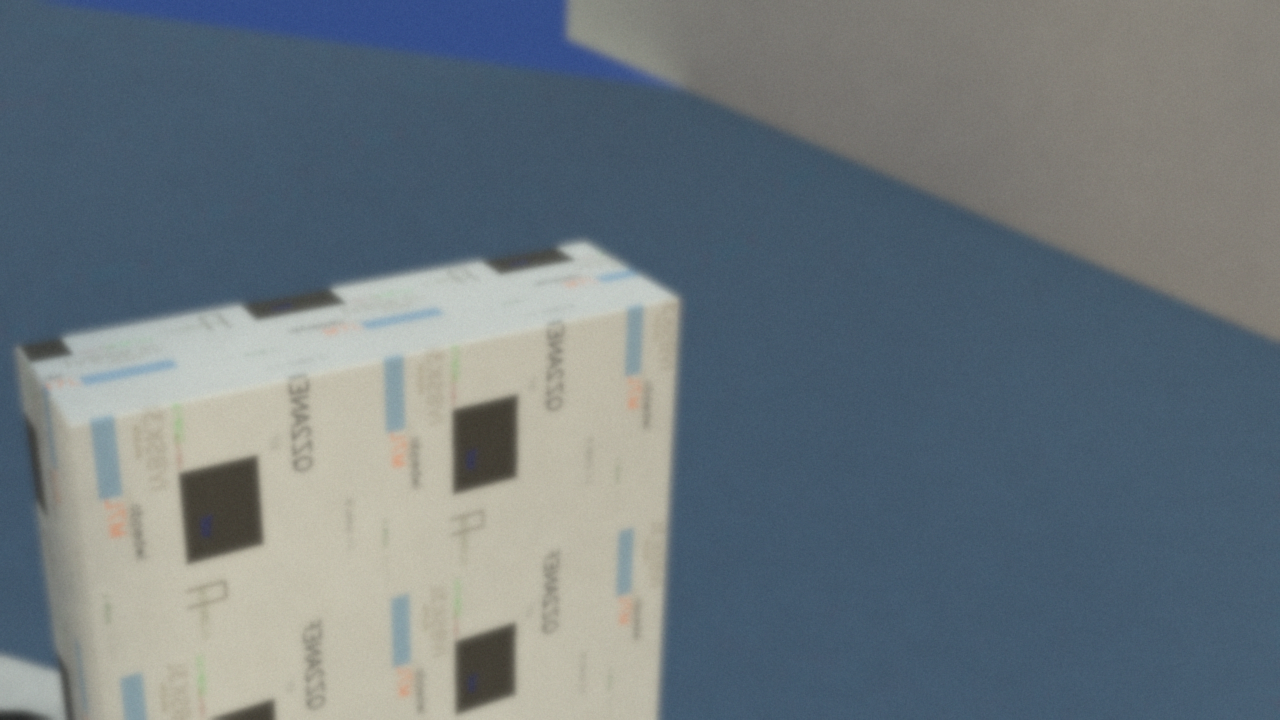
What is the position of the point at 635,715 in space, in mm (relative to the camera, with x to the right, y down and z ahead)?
(-2, 128, 569)

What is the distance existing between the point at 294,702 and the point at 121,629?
65 millimetres

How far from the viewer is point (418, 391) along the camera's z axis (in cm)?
46.6

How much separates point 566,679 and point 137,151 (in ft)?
12.826

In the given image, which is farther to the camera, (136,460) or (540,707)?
(540,707)

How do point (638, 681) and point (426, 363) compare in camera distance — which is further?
point (638, 681)

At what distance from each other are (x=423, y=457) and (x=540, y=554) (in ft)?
0.203

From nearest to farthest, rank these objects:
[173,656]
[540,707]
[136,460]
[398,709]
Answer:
[136,460], [173,656], [398,709], [540,707]

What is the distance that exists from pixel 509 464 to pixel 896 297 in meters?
3.002

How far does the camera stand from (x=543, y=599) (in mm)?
523

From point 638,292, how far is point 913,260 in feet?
10.522

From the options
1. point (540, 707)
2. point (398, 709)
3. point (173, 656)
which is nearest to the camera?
point (173, 656)

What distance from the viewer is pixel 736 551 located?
2436 mm

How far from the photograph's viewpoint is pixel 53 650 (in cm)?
213.2

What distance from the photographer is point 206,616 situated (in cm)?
45.4

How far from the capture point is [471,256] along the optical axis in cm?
355.7

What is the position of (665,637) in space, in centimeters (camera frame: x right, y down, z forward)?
(3.6, 39.0, 221.7)

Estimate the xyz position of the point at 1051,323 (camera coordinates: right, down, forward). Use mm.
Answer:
(869, -77, 3331)

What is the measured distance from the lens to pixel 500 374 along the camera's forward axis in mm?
480

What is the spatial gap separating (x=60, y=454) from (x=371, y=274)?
3042 mm

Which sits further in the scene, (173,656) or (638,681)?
(638,681)

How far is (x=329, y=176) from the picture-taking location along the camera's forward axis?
13.257 feet

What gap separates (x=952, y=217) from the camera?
393.9 cm
